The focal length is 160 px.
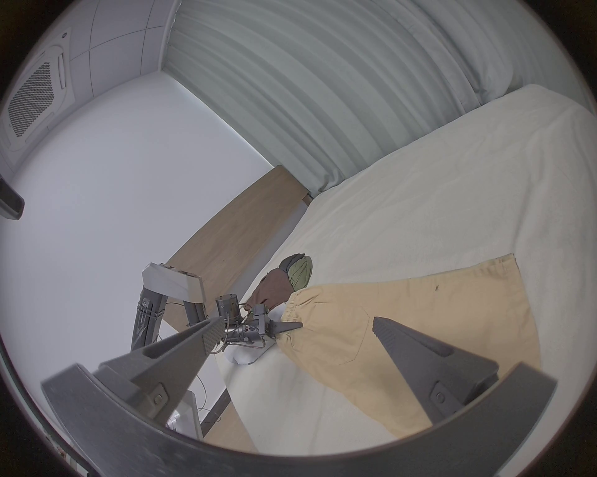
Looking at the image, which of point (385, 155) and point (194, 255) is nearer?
point (194, 255)

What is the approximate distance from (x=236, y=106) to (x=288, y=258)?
1414 millimetres

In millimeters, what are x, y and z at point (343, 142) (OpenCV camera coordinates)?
(334, -712, 1059)

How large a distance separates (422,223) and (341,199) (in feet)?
2.12

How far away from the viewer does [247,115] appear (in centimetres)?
116.3

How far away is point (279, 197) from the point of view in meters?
1.35

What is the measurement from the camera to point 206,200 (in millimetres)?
1075

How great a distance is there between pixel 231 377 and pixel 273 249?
34.07 inches

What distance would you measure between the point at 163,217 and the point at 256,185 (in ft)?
2.43

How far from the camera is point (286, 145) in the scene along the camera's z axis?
1.26 m

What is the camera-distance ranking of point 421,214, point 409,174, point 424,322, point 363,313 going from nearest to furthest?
1. point 424,322
2. point 363,313
3. point 421,214
4. point 409,174

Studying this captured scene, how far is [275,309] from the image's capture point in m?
0.51

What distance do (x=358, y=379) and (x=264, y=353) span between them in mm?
340

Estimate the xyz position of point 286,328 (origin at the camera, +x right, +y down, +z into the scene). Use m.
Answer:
(-0.027, 0.209, 0.350)

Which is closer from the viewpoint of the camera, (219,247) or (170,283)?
(170,283)

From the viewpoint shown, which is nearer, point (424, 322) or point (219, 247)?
point (424, 322)

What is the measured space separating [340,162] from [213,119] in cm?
130.3

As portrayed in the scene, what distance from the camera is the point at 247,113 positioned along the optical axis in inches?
45.39

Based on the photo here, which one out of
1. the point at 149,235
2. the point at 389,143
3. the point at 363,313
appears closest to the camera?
the point at 363,313

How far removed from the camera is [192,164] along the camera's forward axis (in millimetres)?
1068

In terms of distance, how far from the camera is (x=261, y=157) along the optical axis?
1.44 metres

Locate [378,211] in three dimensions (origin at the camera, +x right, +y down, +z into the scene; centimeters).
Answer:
(29.5, -9.9, 54.7)

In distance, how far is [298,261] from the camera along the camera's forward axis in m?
0.66
